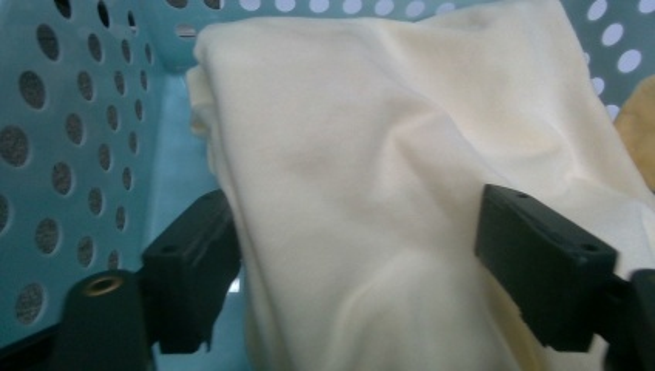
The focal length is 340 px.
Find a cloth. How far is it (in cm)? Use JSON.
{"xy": [371, 192], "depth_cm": 9.8}
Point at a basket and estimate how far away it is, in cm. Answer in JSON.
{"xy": [68, 139], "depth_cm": 9.0}
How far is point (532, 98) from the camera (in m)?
0.128
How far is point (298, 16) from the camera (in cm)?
15.2
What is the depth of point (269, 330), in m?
0.089
